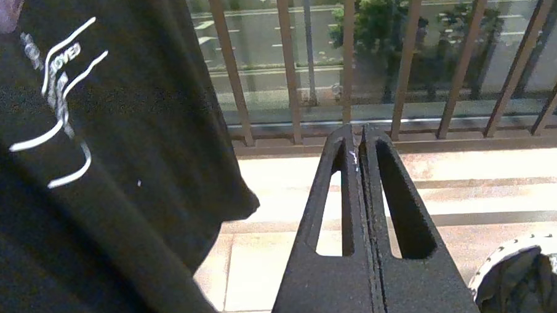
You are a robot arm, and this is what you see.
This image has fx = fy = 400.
Along the camera's viewing axis, the tiled floor at pixel 260,272 is 120.3 centimeters out.
Seen from the camera, the spot at pixel 424,53 lies at a depth of 101.0 centimeters.
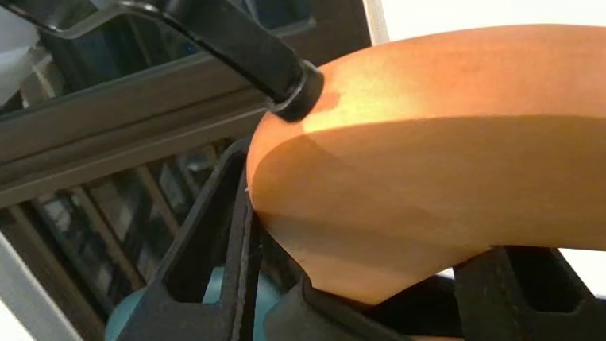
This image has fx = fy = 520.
Along the camera's viewing axis, the spot at pixel 1,108 is 92.9 centimeters out.
Seen from the camera, the spot at pixel 5,314 lies at a depth of 100.3 centimeters.
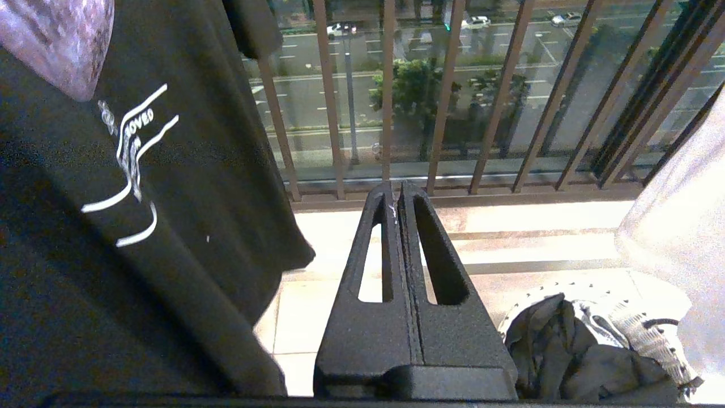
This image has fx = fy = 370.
Along the camera's viewing axis, the spot at pixel 640,94 is 101.8 centimeters out.
Seen from the camera, the dark bunched garment at pixel 567,345 lies at a depth of 84.2 centimeters.
